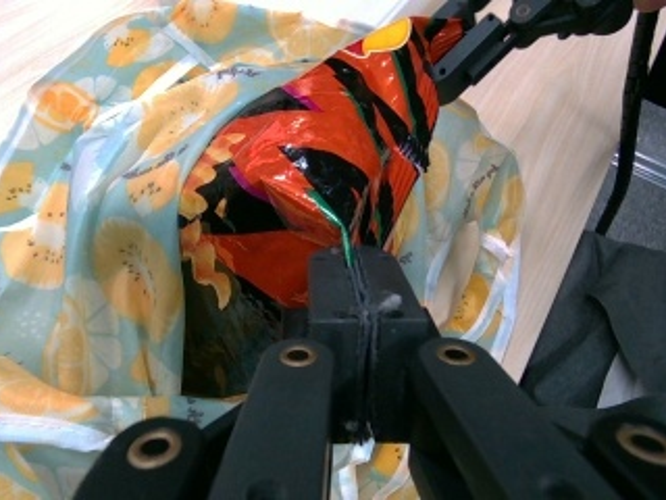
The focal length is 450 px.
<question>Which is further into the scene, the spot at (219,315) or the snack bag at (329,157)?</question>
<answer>spot at (219,315)</answer>
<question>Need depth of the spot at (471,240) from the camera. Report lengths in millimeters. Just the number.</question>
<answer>295</answer>
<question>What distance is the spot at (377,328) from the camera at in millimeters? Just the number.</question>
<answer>80</answer>
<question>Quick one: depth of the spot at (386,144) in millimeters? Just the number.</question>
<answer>155</answer>
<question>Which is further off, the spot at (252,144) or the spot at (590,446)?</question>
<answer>spot at (252,144)</answer>
